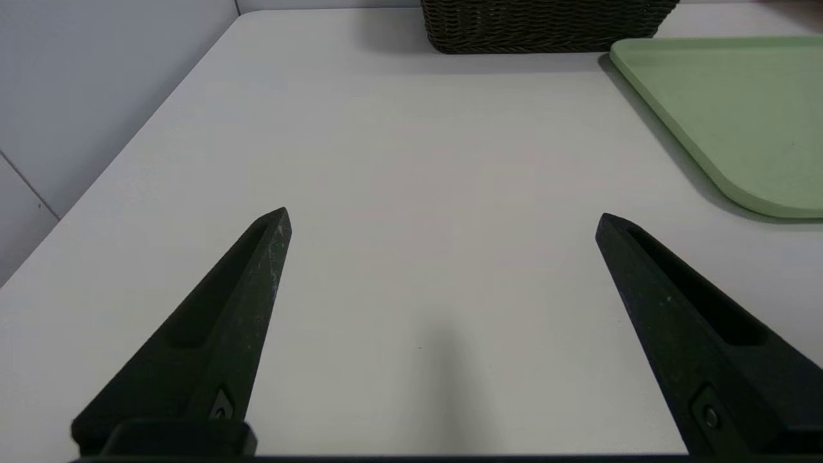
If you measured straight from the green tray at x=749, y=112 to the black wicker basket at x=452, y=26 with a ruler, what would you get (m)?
0.27
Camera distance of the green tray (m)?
0.34
